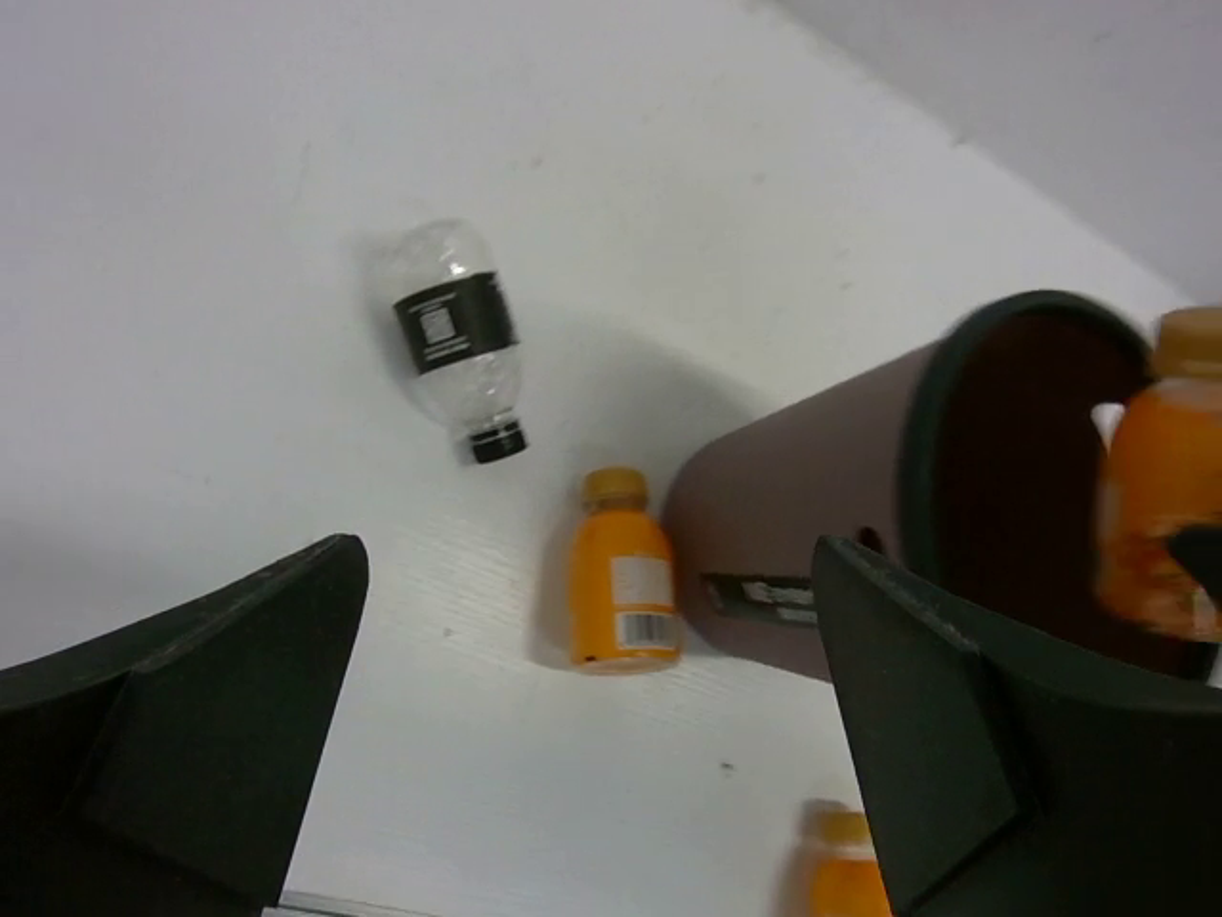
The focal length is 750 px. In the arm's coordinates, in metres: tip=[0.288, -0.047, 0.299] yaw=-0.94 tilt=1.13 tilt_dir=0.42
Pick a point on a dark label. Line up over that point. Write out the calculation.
Dark label: at (455, 319)
Going straight down, the gripper lands at: (386, 595)
Offset right in the image ≈ 0.019 m
Offset up in the image ≈ 0.142 m
Image right, in the arm's axes = (cos(yaw), sin(yaw)) = (cos(-0.94), sin(-0.94)) = (0.590, -0.808)
Image up, in the arm's axes = (-sin(yaw), cos(yaw)) = (0.808, 0.590)
Move = offset right · image right + offset up · image up = 0.019 · (0.590, -0.808) + 0.142 · (0.808, 0.590) = (0.126, 0.068) m
Goal = tip + move = (0.288, -0.047) + (0.126, 0.068) = (0.414, 0.021) m
Distance to move = √(0.126² + 0.068²) = 0.143 m
Lined up to begin with (within 0.02 m)? 0.143 ≥ 0.02, so no
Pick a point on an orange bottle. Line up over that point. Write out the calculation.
Orange bottle: at (621, 577)
Going straight down, the gripper lands at: (386, 595)
Offset right in the image ≈ 0.117 m
Offset up in the image ≈ 0.009 m
Image right, in the arm's axes = (cos(yaw), sin(yaw)) = (cos(-0.94), sin(-0.94)) = (0.590, -0.808)
Image up, in the arm's axes = (-sin(yaw), cos(yaw)) = (0.808, 0.590)
Move = offset right · image right + offset up · image up = 0.117 · (0.590, -0.808) + 0.009 · (0.808, 0.590) = (0.076, -0.089) m
Goal = tip + move = (0.288, -0.047) + (0.076, -0.089) = (0.364, -0.136) m
Distance to move = √(0.076² + (-0.089)²) = 0.117 m
Lined up to begin with (within 0.02 m)? 0.117 ≥ 0.02, so no
